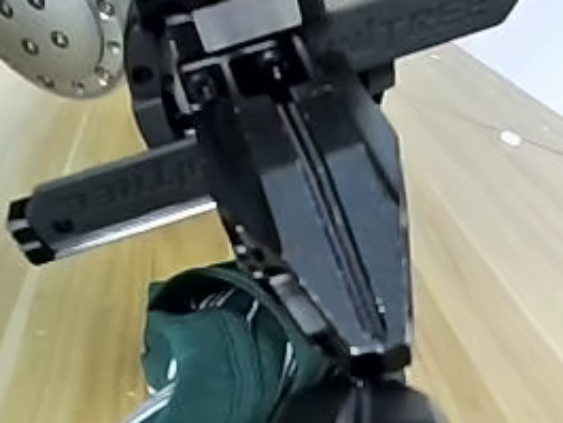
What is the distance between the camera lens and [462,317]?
38.6 centimetres

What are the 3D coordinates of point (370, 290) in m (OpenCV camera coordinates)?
(0.013, 0.012, 0.096)

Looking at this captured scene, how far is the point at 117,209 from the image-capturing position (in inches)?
6.65

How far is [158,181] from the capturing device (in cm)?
16.9

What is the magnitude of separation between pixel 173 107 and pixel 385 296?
0.095 meters

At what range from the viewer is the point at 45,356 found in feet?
0.789

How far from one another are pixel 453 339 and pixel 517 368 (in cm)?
3.9

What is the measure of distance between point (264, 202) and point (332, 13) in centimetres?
6.2

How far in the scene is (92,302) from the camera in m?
0.282

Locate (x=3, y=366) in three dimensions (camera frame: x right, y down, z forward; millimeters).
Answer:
(-100, 55, 228)

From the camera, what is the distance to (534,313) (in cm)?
42.7

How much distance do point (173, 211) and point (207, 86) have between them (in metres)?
0.037

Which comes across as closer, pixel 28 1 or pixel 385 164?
pixel 385 164

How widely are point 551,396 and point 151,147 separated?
0.266 metres

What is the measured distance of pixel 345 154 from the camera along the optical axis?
0.125 m

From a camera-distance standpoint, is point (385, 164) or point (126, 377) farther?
point (126, 377)

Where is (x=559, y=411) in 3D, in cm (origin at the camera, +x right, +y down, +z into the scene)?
(14.8, 10.5, 32.5)

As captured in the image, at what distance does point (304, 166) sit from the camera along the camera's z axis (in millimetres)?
122

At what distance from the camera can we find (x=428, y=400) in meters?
0.080

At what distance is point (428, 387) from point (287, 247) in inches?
8.87
